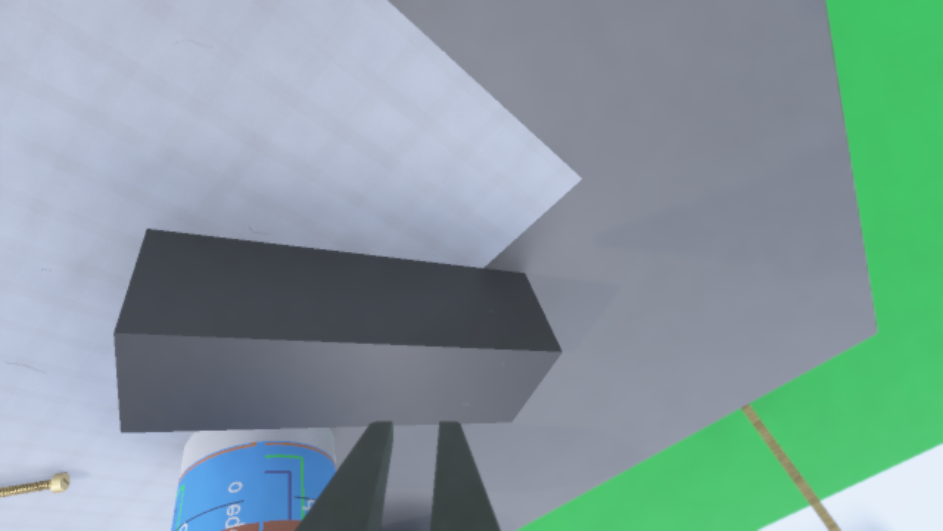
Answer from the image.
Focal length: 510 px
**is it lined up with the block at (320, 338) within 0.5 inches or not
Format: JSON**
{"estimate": false}

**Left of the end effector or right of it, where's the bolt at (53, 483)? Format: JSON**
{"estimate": "left"}

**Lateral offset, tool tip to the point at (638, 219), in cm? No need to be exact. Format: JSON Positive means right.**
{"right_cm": 8}

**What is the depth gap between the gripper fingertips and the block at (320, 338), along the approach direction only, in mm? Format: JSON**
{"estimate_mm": 39}

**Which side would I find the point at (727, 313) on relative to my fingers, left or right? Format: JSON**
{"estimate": "right"}

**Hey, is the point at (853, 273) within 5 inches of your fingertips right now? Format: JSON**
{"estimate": false}

